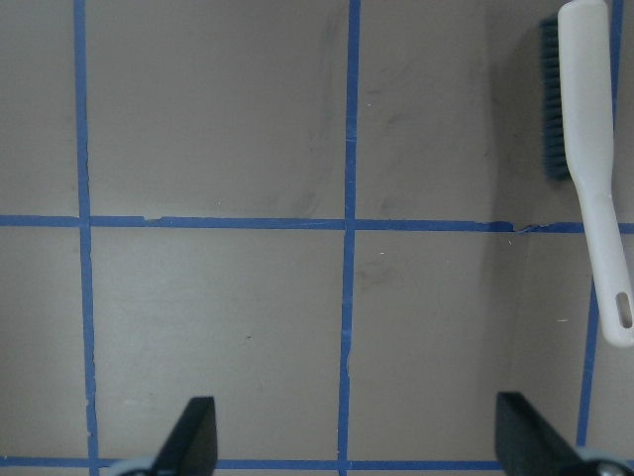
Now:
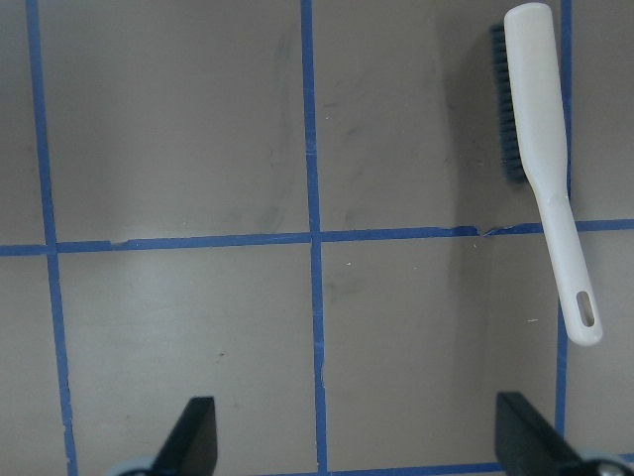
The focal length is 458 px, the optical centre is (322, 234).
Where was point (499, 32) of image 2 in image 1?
[551, 26]
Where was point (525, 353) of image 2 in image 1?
[553, 353]
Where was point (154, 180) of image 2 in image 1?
[191, 159]
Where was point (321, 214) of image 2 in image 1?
[357, 202]
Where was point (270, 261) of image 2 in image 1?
[303, 246]
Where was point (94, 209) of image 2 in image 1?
[130, 184]
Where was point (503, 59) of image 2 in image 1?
[553, 54]
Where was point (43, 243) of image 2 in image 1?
[76, 215]
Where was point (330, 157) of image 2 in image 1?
[369, 144]
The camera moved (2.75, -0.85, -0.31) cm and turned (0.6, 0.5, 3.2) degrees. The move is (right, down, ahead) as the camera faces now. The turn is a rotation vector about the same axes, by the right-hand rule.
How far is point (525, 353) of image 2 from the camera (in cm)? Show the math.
In image 1: (553, 353)
Lens distortion: small
Without the rotation = (553, 353) rotated by (-0.6, -0.5, -3.2) degrees = (555, 345)
Shift in x = 555 - 525 = 30 px
Pixels from centre = 555 - 322 = 233 px
Depth = (focal length * move right - pixels from centre * move ahead) / shift = (458 * 2.75 - 233 * (-0.31)) / 30 = (1259.5 - (-72.23)) / 30 = 1331.73 / 30 = 44.4 cm
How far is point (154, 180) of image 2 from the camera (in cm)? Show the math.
In image 1: (191, 159)
Lens distortion: small
Without the rotation = (191, 159) rotated by (-0.6, -0.5, -3.2) degrees = (183, 171)
Shift in x = 183 - 154 = 29 px
Pixels from centre = 183 - 322 = -139 px
Depth = (focal length * move right - pixels from centre * move ahead) / shift = (458 * 2.75 - (-139) * (-0.31)) / 29 = (1259.5 - 43.09) / 29 = 1216.41 / 29 = 41.9 cm
